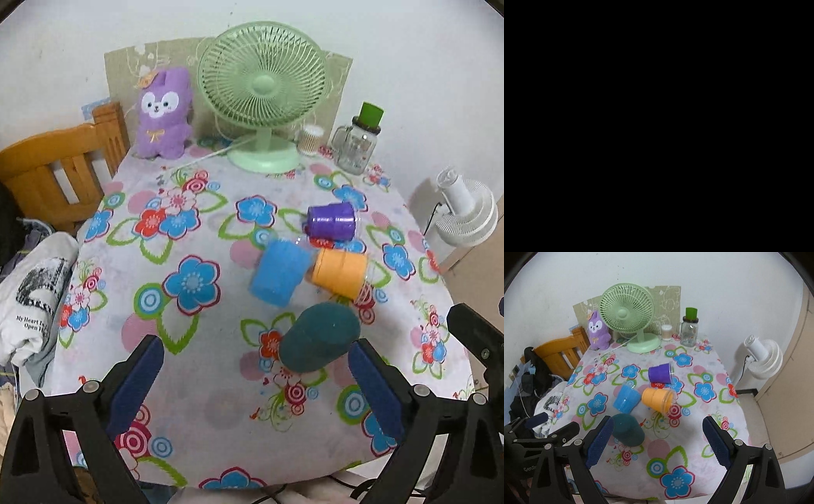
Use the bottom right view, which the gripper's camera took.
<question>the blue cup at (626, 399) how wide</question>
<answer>Around 7.6 centimetres</answer>
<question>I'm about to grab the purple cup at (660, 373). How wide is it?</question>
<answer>Around 7.7 centimetres</answer>
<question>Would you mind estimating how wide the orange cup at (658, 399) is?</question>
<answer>Around 6.4 centimetres</answer>
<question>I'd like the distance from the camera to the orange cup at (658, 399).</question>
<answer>Around 30.8 centimetres</answer>
